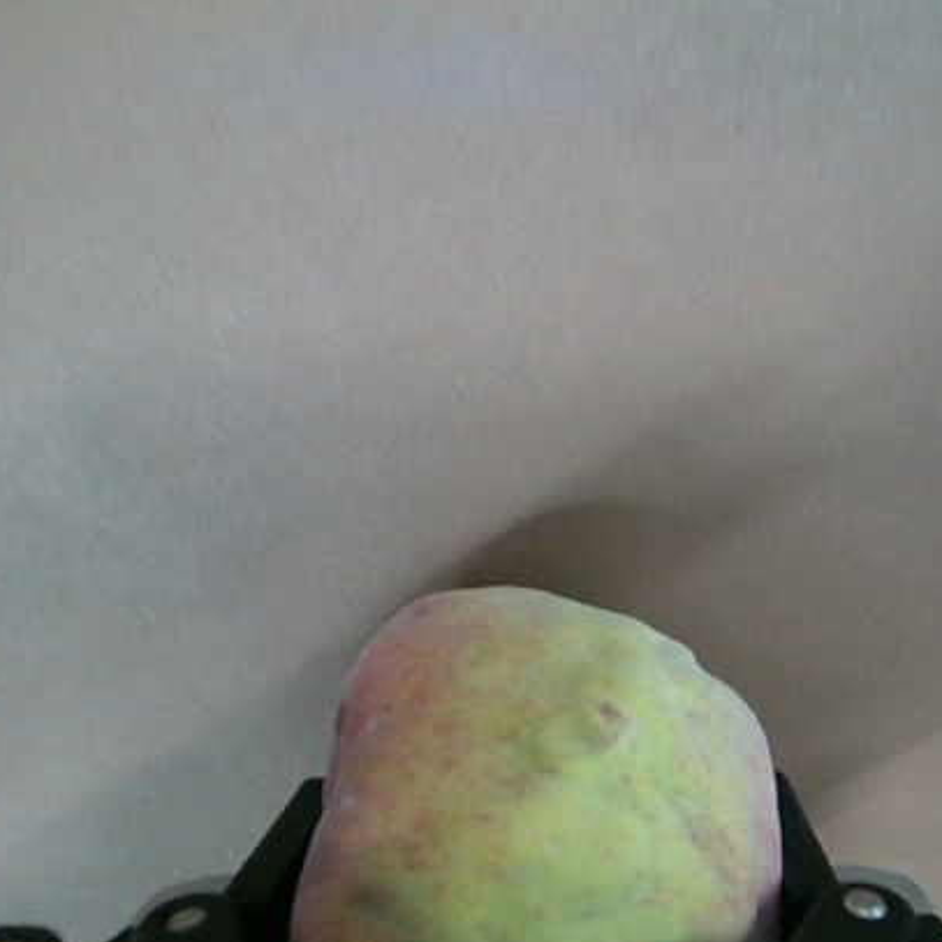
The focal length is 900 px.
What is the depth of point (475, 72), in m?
0.13
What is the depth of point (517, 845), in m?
0.10
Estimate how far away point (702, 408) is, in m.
0.15
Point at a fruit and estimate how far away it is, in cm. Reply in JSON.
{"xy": [545, 852], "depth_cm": 10.1}
